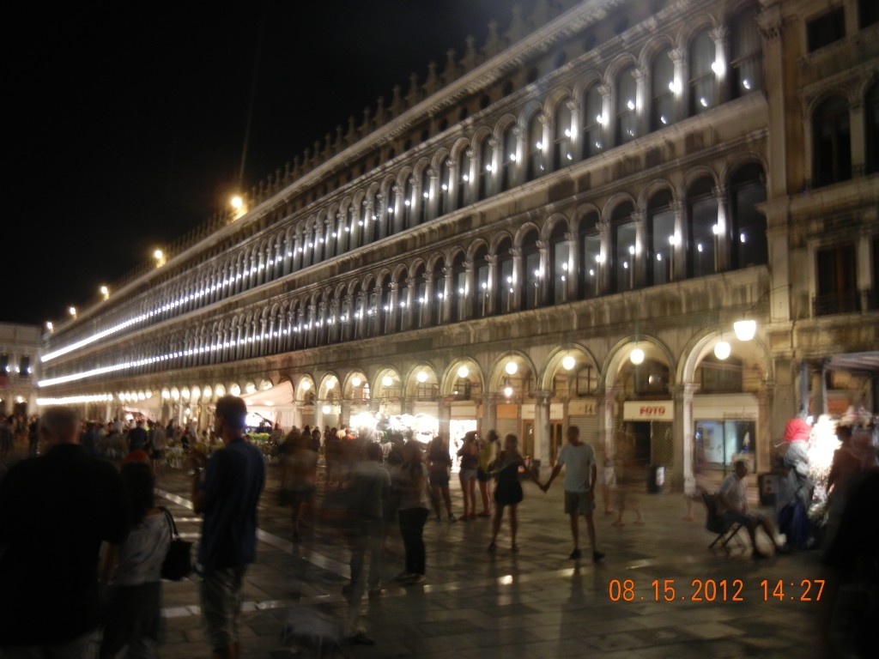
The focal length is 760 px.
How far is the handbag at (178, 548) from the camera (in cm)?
380.0
